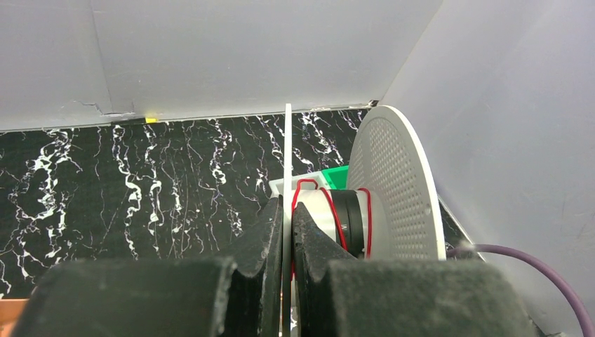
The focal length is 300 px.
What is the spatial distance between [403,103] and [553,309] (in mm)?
615

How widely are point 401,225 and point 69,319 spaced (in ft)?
0.49

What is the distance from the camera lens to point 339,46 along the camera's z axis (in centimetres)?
77.4

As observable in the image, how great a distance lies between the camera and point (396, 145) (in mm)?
169

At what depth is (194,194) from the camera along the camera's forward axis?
616 mm

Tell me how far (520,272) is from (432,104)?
1.501 feet

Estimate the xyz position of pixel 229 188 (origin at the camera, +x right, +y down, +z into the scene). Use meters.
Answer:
(-0.133, 0.036, 0.648)

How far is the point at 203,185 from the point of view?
635mm

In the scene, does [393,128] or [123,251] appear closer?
[393,128]

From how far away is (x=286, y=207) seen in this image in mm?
128

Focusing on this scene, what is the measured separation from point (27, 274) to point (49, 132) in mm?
303

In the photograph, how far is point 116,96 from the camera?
65.2 centimetres

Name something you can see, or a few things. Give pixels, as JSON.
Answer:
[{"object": "red cables", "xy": [334, 210]}]

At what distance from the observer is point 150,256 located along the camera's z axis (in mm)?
518

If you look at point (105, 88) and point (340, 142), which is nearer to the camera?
point (105, 88)

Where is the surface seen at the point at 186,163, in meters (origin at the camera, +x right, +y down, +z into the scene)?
(-0.230, -0.018, 0.659)

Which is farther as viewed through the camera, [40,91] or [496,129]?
[496,129]

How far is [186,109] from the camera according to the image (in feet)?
2.45
